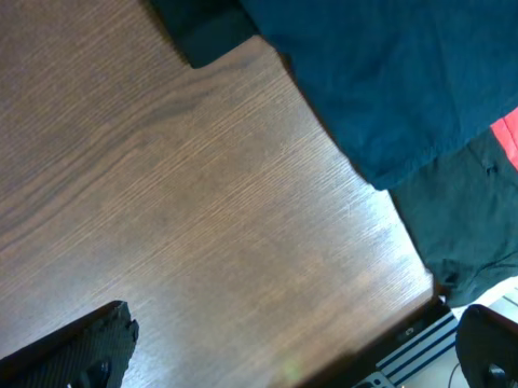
Q: Tell me the horizontal and vertical moves to align the end effector with the navy garment at <417, 69>.
A: 9.0 centimeters right and 4.7 centimeters up
Q: Relative to the hand, does the dark blackish garment at <476, 224> fall on the left or right?
A: right
Q: Ignoring left-right and up-down, how far ahead of the fingers along the gripper's axis is the navy garment at <417, 69>?
A: 20.3 centimeters
